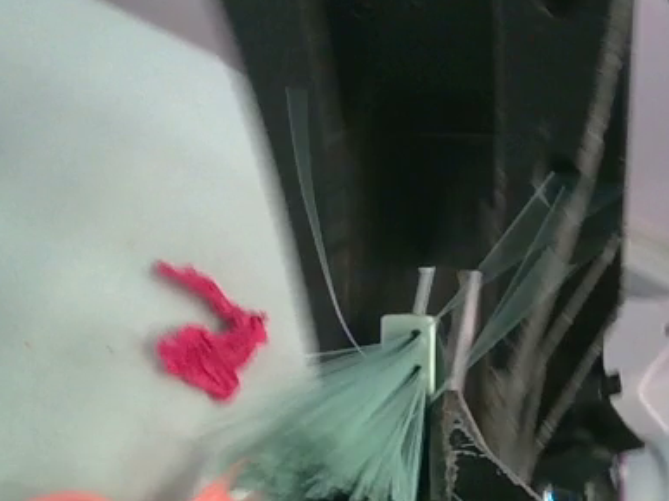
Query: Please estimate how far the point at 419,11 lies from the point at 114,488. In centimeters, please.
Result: roughly 34.9 cm
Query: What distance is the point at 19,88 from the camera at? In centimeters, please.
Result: roughly 55.1 cm
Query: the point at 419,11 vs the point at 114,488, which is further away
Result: the point at 114,488
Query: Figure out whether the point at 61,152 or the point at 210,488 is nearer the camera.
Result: the point at 210,488
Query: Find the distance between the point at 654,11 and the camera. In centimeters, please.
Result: roughly 56.4 cm
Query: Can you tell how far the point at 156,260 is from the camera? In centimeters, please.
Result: roughly 50.7 cm
